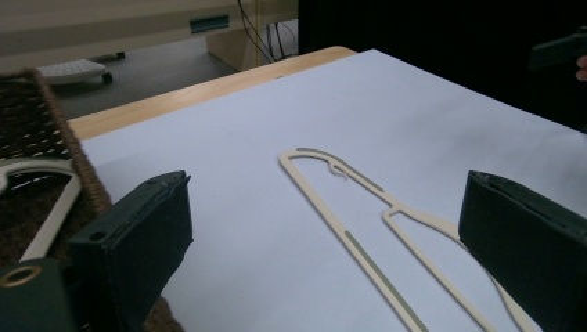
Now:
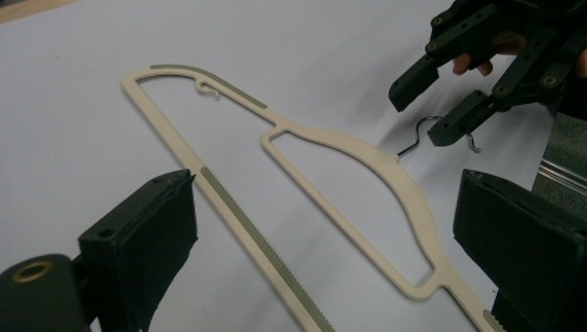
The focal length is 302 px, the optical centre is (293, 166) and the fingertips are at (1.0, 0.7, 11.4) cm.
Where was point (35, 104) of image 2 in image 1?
[222, 167]
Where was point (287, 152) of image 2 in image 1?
[403, 227]
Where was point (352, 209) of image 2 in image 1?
[455, 277]
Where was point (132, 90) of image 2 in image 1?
[287, 165]
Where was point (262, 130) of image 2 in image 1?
[382, 208]
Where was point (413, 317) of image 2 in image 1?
out of view
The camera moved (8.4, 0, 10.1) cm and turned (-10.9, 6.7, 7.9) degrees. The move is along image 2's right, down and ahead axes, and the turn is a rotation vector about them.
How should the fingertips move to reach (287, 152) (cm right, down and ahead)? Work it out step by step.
Match in image 1: (403, 227)
Lens distortion: small
With the camera's turn undone = (403, 227) rotated by (10.9, -6.7, -7.9) degrees = (366, 155)
Disparity in x = 366 - 287 = 79 px
Pixels from centre = 366 - 293 = 73 px
Depth = (focal length * move right - pixels from centre * move ahead) / disparity = (302 * 8.4 - 73 * 10.1) / 79 = (2536.8 - 737.3) / 79 = 1799.5 / 79 = 22.8 cm
Right of the camera = (x - centre x) * depth / focal length = (287 - 293) * 22.8 / 302 = -0.5 cm
Down from the camera = (y - centre y) * depth / focal length = (152 - 166) * 22.8 / 302 = -1.1 cm
From the fingertips = (right, down, depth) - fingertips = (-0.5, -1.1, 22.8) - (1.0, 0.7, 11.4) = (-1.5, -1.8, 11.4) cm
Would the fingertips close on that exact spot? no
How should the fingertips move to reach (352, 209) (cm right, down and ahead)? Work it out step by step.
Match in image 1: (455, 277)
Lens distortion: small
With the camera's turn undone = (455, 277) rotated by (10.9, -6.7, -7.9) degrees = (415, 193)
Disparity in x = 415 - 352 = 63 px
Pixels from centre = 415 - 293 = 122 px
Depth = (focal length * move right - pixels from centre * move ahead) / disparity = (302 * 8.4 - 122 * 10.1) / 63 = (2536.8 - 1232.2) / 63 = 1304.6 / 63 = 20.7 cm
Right of the camera = (x - centre x) * depth / focal length = (352 - 293) * 20.7 / 302 = 4.0 cm
Down from the camera = (y - centre y) * depth / focal length = (209 - 166) * 20.7 / 302 = 2.9 cm
From the fingertips = (right, down, depth) - fingertips = (4.0, 2.9, 20.7) - (1.0, 0.7, 11.4) = (3.0, 2.2, 9.3) cm
Would the fingertips close on that exact spot? no
